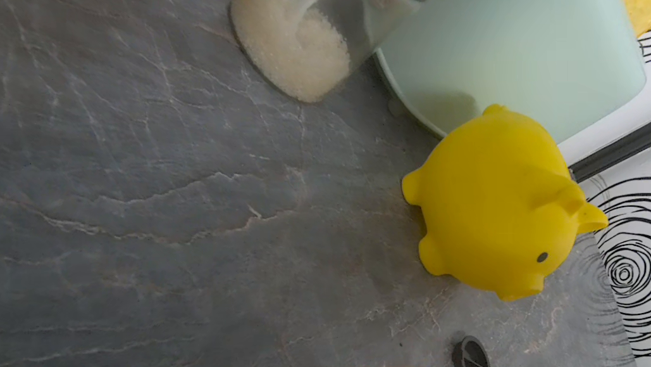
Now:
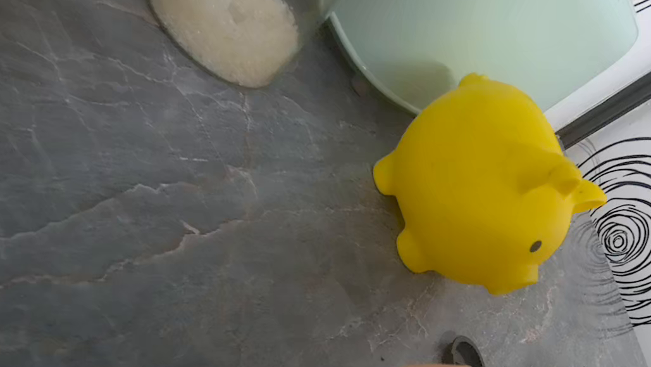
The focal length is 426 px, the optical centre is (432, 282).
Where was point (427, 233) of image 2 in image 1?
[446, 240]
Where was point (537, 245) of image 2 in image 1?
[543, 256]
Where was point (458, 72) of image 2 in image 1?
[482, 103]
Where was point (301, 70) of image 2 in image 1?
[348, 91]
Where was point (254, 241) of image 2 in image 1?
[302, 229]
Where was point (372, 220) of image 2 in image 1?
[399, 225]
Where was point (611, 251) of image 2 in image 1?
[617, 283]
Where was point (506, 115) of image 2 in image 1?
[523, 141]
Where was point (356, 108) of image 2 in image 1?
[390, 127]
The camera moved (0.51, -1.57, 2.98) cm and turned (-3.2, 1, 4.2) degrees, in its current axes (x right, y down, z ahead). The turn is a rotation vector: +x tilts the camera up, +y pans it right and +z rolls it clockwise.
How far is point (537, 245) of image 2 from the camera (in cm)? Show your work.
In image 1: (543, 256)
Lens distortion: small
With the camera's turn undone = (543, 256) rotated by (3.2, -1, -4.2) degrees = (533, 224)
Disparity in y = 224 − 245 = -21 px
Pixels from centre = 224 − 282 = -58 px
Depth = (focal length × move down − pixels from centre × move ahead) / disparity = (426 × (-1.57) − (-58) × 2.98) / (-21) = (-668.82 − (-172.84)) / (-21) = -495.98 / (-21) = 23.6 cm
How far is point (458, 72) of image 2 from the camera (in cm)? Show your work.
In image 1: (482, 103)
Lens distortion: small, but non-square pixels can throw off triangulation
Depth by eye ≈ 28.2 cm
